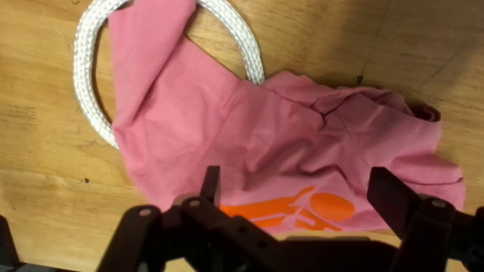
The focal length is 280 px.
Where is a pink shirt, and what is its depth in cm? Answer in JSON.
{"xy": [242, 129], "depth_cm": 22.2}
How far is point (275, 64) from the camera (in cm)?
21.4
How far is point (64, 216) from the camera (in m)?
0.31
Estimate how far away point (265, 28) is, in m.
0.20
